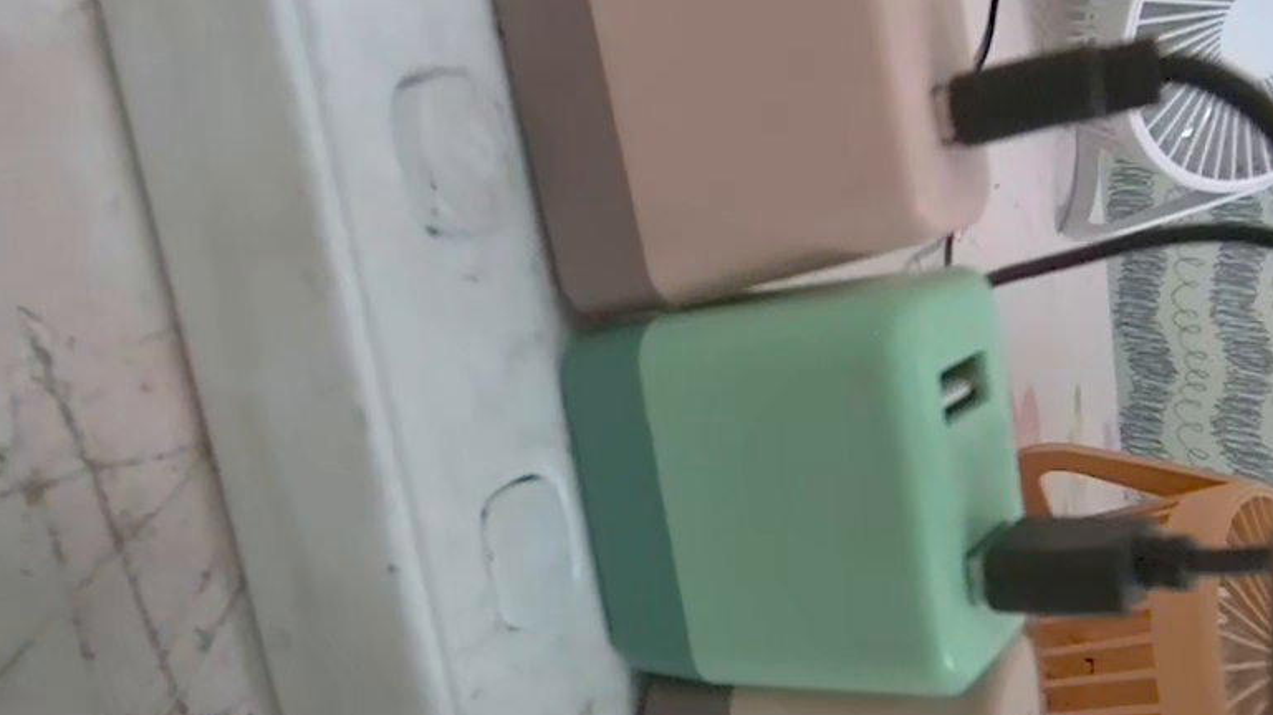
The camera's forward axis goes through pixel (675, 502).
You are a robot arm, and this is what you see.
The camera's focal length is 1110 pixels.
Prompt: In the camera's frame, with x right, y down, z forward, what is the (x, y, z) position of the green adapter in meters?
Response: (0.013, -0.006, 0.119)

Prompt: Roughly where is the orange fan relative to the camera, in meters? Use x right, y down, z forward for the axes and give x, y, z.
Response: (0.153, 0.053, 0.339)

